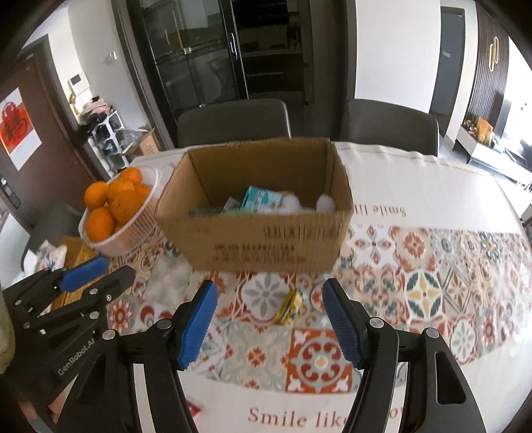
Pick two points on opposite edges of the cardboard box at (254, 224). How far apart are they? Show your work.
Real size: about 20.0 cm
Edges: (254, 141), (254, 271)
Apparent size = 271 - 141 = 130 px
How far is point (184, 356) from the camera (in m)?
0.060
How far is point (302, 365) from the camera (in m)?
0.240
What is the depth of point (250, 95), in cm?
266.1
